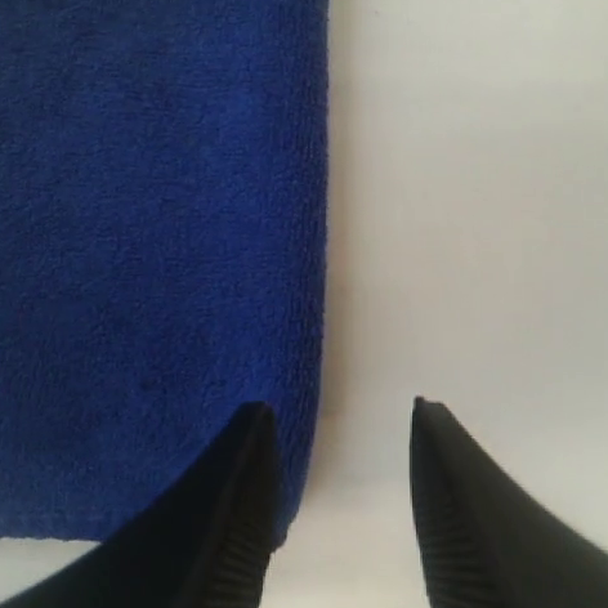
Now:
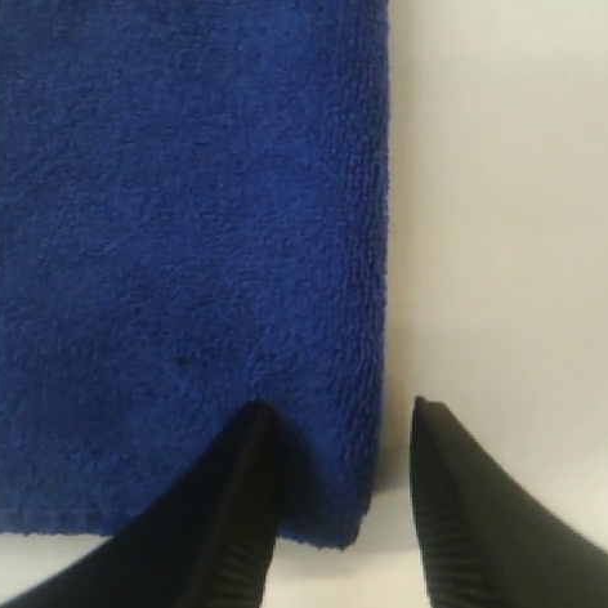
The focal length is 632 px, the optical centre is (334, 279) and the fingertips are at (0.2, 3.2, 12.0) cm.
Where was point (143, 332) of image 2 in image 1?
[112, 361]
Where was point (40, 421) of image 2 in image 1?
[19, 437]
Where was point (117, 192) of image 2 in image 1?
[94, 240]
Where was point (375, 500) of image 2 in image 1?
[301, 508]
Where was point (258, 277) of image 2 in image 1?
[213, 314]
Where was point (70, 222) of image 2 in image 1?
[52, 265]
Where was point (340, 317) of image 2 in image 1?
[282, 348]
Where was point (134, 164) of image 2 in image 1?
[110, 216]
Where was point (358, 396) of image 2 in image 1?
[296, 415]
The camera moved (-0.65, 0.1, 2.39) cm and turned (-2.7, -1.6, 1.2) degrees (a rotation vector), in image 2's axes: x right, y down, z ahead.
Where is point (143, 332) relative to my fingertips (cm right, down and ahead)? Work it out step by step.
In image 1: (112, 361)
Lens distortion: small
With the camera's turn undone = (112, 361) rotated by (2.7, 1.6, -1.2) degrees = (134, 335)
Shift in x = 134 - 143 = -9 px, too small to triangulate
Depth ~ 12.3 cm
Right of the camera = (x - centre x) * depth / focal length = (143 - 334) * 12.3 / 632 = -3.7 cm
Down from the camera = (y - centre y) * depth / focal length = (332 - 279) * 12.3 / 632 = 1.0 cm
From the fingertips = (right, down, depth) - fingertips = (-3.7, 1.0, 12.3) - (0.2, 3.2, 12.0) = (-3.9, -2.2, 0.3) cm
Between the fingers? no
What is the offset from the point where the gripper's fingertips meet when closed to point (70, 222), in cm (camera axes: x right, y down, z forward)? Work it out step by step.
In image 1: (52, 265)
Lens distortion: too large to triangulate
Depth ~ 12.3 cm
Right of the camera = (x - centre x) * depth / focal length = (70 - 334) * 12.3 / 632 = -5.1 cm
Down from the camera = (y - centre y) * depth / focal length = (222 - 279) * 12.3 / 632 = -1.1 cm
From the fingertips = (right, down, depth) - fingertips = (-5.1, -1.1, 12.3) - (0.2, 3.2, 12.0) = (-5.3, -4.3, 0.3) cm
Between the fingers? no
